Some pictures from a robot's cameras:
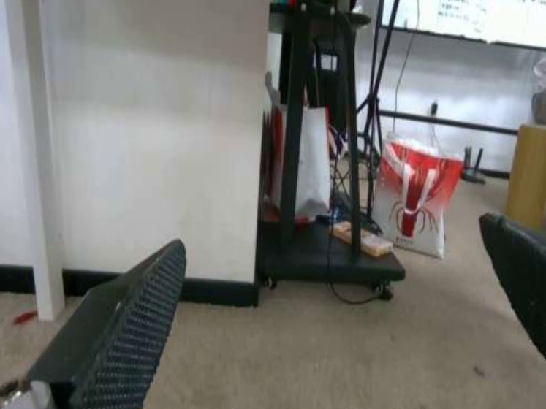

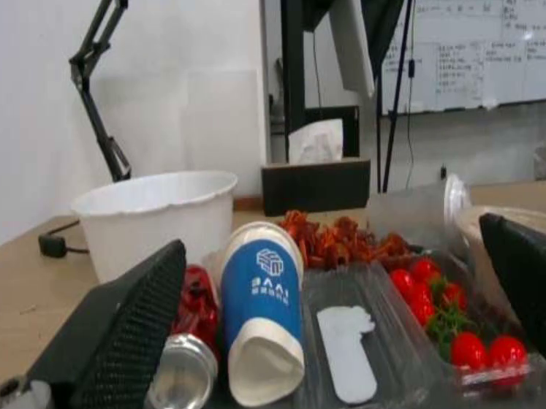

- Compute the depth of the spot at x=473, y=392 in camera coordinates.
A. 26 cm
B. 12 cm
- A
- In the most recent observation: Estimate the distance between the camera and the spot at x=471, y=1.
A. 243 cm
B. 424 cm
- A
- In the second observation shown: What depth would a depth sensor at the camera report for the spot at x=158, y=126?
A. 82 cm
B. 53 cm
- A
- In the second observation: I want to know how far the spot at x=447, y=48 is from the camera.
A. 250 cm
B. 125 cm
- A
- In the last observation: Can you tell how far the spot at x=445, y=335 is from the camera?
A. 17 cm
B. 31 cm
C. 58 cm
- B
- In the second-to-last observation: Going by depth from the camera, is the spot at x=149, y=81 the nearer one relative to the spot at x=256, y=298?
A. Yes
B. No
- A
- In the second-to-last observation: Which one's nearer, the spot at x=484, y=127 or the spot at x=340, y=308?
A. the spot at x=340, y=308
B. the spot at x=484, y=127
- A
